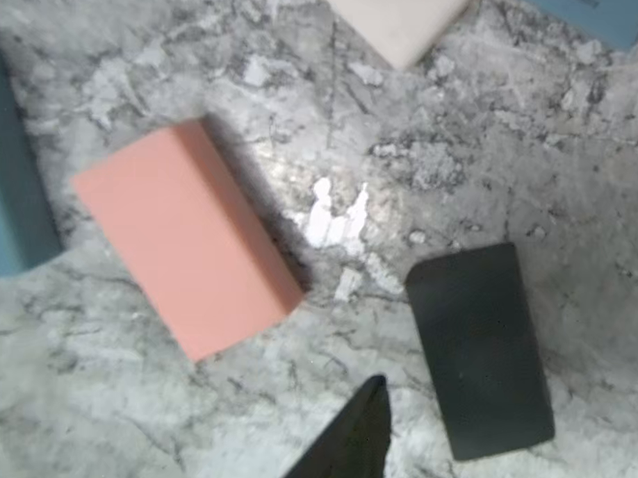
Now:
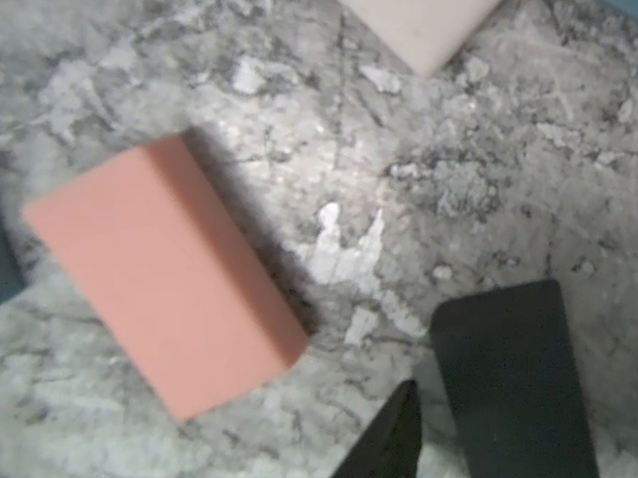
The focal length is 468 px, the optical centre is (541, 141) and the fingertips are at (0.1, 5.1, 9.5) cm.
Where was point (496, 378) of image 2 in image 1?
[463, 330]
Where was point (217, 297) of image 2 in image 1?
[228, 254]
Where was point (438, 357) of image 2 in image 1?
[413, 312]
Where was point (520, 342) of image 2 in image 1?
[483, 299]
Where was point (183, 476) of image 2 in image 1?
[193, 420]
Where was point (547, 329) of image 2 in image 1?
[506, 287]
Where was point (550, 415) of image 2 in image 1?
[508, 359]
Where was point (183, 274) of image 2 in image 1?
[201, 234]
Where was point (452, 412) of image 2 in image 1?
[426, 361]
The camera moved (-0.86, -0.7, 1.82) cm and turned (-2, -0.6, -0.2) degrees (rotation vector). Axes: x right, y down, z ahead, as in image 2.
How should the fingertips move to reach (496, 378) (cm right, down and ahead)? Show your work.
Same point in image 1: (463, 330)
Lens distortion: small
With the camera's turn undone = (463, 330) rotated by (2, 0.6, 0.2) degrees = (468, 311)
Shift in y = 311 − 378 = -67 px
Pixels from centre = 311 − 141 = 170 px
Depth = (focal length × move down − pixels from centre × move ahead) / shift = (468 × (-0.7) − 170 × 1.82) / (-67) = (-327.6 − 309.4) / (-67) = -637 / (-67) = 9.5 cm
Right of the camera ≈ -0.9 cm
Down from the camera ≈ 4.5 cm
Offset = (right, down, depth) − fingertips = (-0.9, 4.5, 9.5) − (0.1, 5.1, 9.5) = (-1.0, -0.6, 0.0) cm
Would closing now pinch that exact spot? yes
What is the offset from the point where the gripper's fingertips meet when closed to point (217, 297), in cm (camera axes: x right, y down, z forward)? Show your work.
Same point in image 1: (228, 254)
Lens distortion: small
With the camera's turn undone = (228, 254) rotated by (2, 0.6, 0.2) degrees = (237, 235)
Shift in y = 235 − 297 = -62 px
Pixels from centre = 235 − 141 = 94 px
Depth = (focal length × move down − pixels from centre × move ahead) / shift = (468 × (-0.7) − 94 × 1.82) / (-62) = (-327.6 − 171.08) / (-62) = -498.68 / (-62) = 8.0 cm
Right of the camera ≈ -5.6 cm
Down from the camera ≈ 2.5 cm
Offset = (right, down, depth) − fingertips = (-5.6, 2.5, 8.0) − (0.1, 5.1, 9.5) = (-5.7, -2.6, -1.5) cm
Would closing now pinch that exact spot? no
